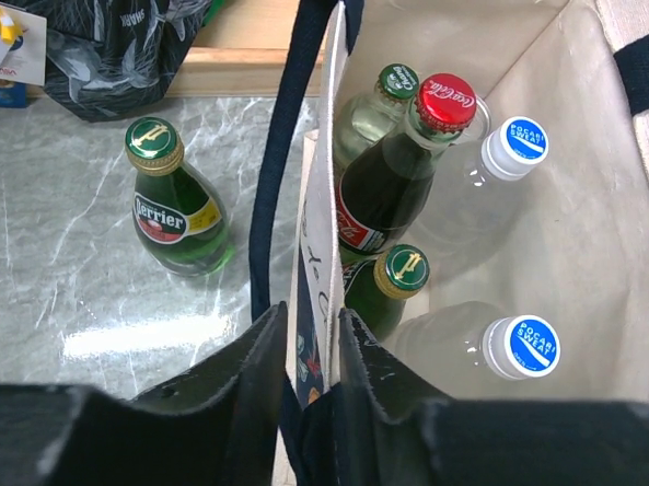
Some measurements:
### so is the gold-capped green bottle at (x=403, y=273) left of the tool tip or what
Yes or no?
No.

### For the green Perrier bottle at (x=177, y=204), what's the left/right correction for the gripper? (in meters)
0.090m to the left to line up with the green Perrier bottle at (x=177, y=204).

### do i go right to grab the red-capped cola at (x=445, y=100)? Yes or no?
Yes.

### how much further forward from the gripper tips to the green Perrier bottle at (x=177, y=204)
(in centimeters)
About 11.5cm along the axis.

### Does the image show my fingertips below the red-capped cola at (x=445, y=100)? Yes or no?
Yes.

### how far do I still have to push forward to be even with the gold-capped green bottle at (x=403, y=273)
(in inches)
Approx. 2.2in.

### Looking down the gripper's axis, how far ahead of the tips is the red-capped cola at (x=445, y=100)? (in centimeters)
Estimated 9.1cm.

